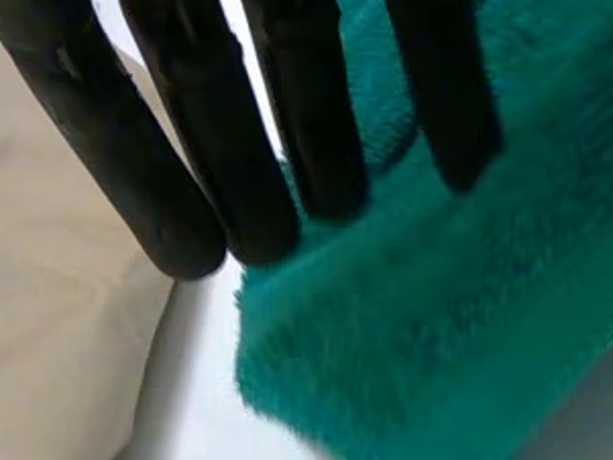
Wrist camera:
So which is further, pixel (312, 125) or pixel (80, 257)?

Depth comparison of pixel (312, 125) and pixel (80, 257): the farther is pixel (80, 257).

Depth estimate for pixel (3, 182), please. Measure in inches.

The range from the camera to pixel (3, 182) is 12 in.

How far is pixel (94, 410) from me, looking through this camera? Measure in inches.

Seen from the camera, pixel (94, 410) lies at a depth of 10 in.

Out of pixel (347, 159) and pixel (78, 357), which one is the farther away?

Of pixel (347, 159) and pixel (78, 357), the one with the larger depth is pixel (78, 357).

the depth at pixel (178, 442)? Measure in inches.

Pixel (178, 442) sits 10 in from the camera.

